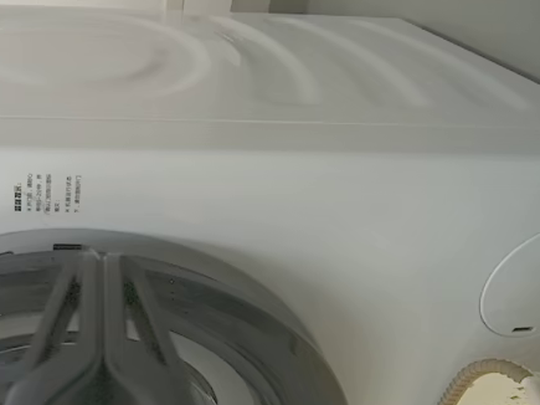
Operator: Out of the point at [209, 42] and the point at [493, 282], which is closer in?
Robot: The point at [493, 282].
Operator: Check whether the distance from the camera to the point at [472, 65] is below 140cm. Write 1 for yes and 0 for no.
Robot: 1
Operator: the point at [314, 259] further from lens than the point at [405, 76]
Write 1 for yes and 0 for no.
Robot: 0
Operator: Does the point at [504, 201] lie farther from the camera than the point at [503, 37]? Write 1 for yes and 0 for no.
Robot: 0
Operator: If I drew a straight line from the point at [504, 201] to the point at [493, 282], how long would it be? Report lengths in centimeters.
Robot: 7cm.
